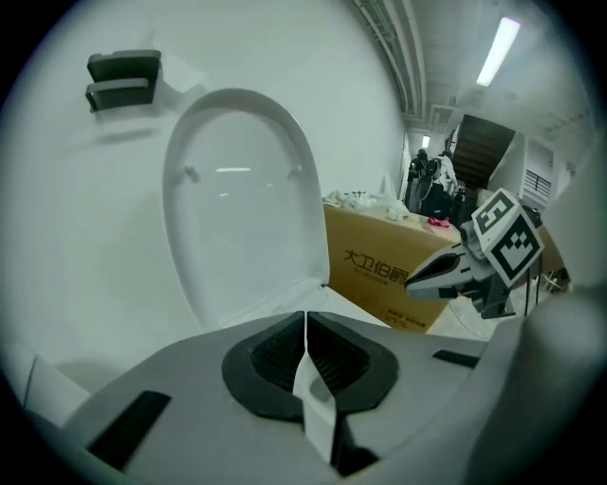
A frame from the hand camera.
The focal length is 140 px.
Q: Locate the lid with one point. Format: JSON
A: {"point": [241, 208]}
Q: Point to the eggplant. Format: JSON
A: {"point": null}
